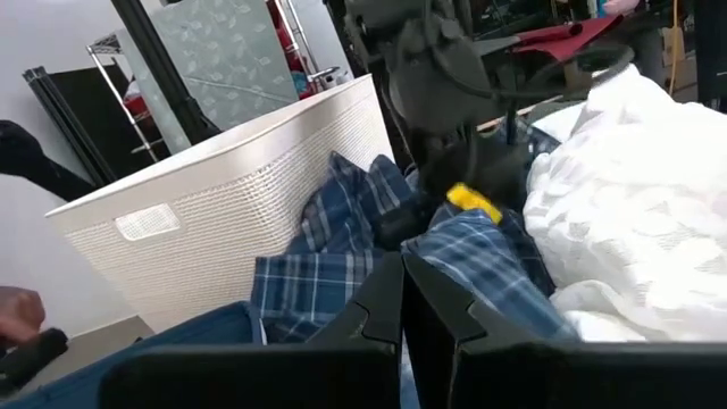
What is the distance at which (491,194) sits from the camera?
0.290 meters

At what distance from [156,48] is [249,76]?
174.3 centimetres

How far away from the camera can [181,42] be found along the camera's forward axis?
226.9 centimetres

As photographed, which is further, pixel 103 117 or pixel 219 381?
pixel 103 117

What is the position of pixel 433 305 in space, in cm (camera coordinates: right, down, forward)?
(1.3, 1.9, 7.1)

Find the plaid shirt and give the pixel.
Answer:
[342, 245]

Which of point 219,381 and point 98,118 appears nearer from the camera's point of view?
point 219,381

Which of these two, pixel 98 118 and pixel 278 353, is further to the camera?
pixel 98 118

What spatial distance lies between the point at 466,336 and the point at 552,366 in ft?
0.083

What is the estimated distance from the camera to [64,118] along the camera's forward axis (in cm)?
252.9

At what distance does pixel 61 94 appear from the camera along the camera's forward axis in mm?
2473

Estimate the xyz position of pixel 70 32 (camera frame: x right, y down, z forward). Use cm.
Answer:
(-199.8, -117.6, 246.5)

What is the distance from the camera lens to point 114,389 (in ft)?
0.111

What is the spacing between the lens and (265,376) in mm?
33

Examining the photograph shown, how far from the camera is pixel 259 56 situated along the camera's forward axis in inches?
89.05

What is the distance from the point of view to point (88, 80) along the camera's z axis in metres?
2.514

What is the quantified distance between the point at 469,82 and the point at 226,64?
2.373 m

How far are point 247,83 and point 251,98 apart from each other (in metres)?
0.093
